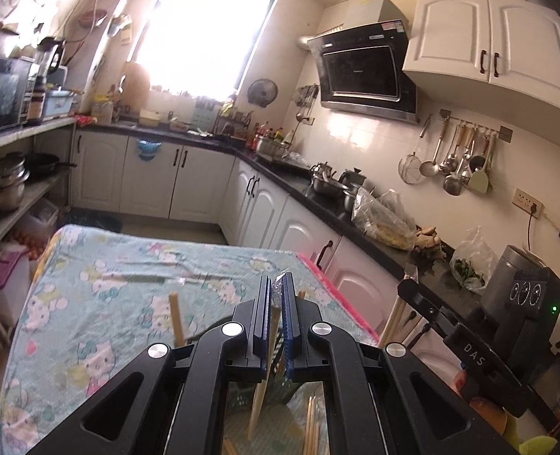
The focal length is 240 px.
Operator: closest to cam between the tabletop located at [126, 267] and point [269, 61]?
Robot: The tabletop located at [126, 267].
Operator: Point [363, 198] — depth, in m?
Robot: 0.755 m.
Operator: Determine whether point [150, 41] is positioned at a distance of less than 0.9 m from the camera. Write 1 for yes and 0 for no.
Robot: 0
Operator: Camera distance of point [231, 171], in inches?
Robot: 69.7 in.
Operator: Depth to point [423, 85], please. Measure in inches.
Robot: 34.7 in.
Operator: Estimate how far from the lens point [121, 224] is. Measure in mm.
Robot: 1493 mm.
